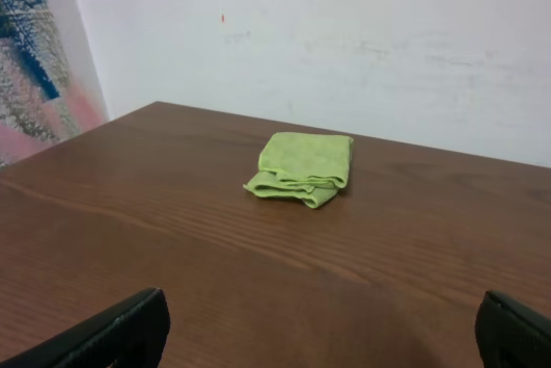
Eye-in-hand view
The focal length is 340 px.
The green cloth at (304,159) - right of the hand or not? nope
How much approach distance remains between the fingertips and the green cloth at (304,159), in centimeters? 35.1 cm
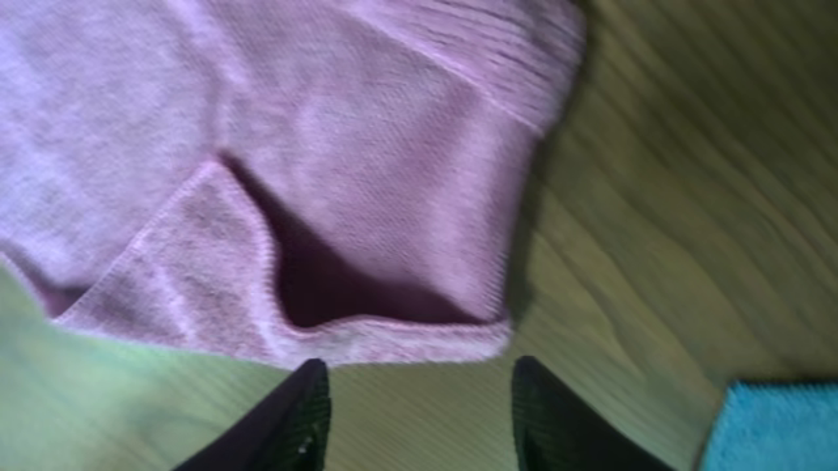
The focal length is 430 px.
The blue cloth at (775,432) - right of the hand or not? yep
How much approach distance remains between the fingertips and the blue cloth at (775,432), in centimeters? 6.3 cm
